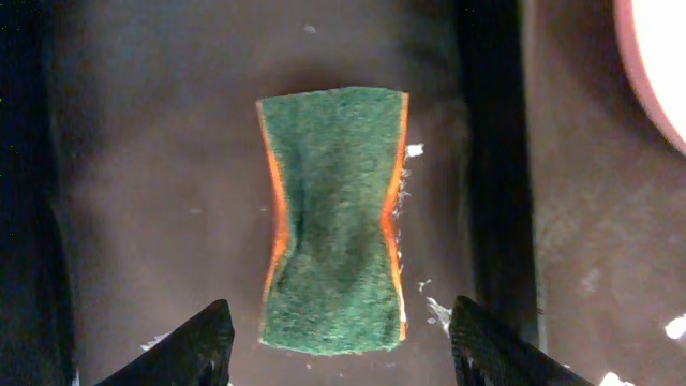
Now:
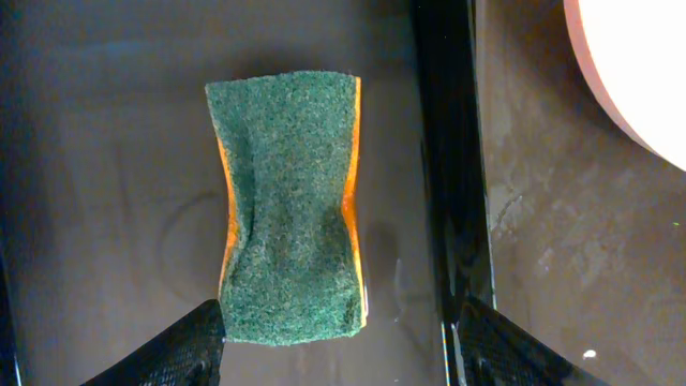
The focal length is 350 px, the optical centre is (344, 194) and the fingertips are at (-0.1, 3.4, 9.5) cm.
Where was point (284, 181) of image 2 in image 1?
[332, 193]
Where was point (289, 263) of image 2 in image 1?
[334, 273]
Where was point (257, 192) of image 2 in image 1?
[306, 203]
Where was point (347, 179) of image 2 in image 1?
[389, 193]
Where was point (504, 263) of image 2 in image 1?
[548, 281]
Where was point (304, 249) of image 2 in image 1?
[348, 259]
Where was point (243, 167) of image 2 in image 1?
[294, 179]
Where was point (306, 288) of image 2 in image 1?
[348, 299]
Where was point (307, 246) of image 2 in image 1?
[350, 256]
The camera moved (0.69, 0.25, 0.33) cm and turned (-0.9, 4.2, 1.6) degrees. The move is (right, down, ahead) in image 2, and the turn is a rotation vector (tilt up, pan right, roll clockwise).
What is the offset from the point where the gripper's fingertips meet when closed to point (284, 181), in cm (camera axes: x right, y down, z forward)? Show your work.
Same point in image 1: (332, 193)
Lens distortion: small
Without the rotation = (332, 193) rotated by (0.9, -4.2, -1.6) degrees = (306, 188)
Shift in x = 306 - 284 = 22 px
Pixels from centre = 306 - 344 = -38 px
Depth = (focal length · move right - pixels from centre · move ahead) / shift = (350 · 0.69 - (-38) · 0.33) / 22 = (241.5 - (-12.54)) / 22 = 254.04 / 22 = 11.5 cm
Right of the camera = (x - centre x) · depth / focal length = (284 - 344) · 11.5 / 350 = -2.0 cm
Down from the camera = (y - centre y) · depth / focal length = (181 - 194) · 11.5 / 350 = -0.4 cm
From the fingertips = (right, down, depth) - fingertips = (-2.0, -0.4, 11.5) - (-0.1, 3.4, 9.5) = (-1.9, -3.8, 2.0) cm
Is that point where the fingertips would close? no
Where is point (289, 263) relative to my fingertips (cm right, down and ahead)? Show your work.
Same point in image 1: (334, 273)
Lens distortion: small
Without the rotation = (334, 273) rotated by (0.9, -4.2, -1.6) degrees = (310, 268)
Shift in x = 310 - 289 = 21 px
Pixels from centre = 310 - 344 = -34 px
Depth = (focal length · move right - pixels from centre · move ahead) / shift = (350 · 0.69 - (-34) · 0.33) / 21 = (241.5 - (-11.22)) / 21 = 252.72 / 21 = 12.0 cm
Right of the camera = (x - centre x) · depth / focal length = (289 - 344) · 12.0 / 350 = -1.9 cm
Down from the camera = (y - centre y) · depth / focal length = (263 - 194) · 12.0 / 350 = 2.4 cm
From the fingertips = (right, down, depth) - fingertips = (-1.9, 2.4, 12.0) - (-0.1, 3.4, 9.5) = (-1.8, -1.0, 2.5) cm
Is that point where the fingertips would close? no
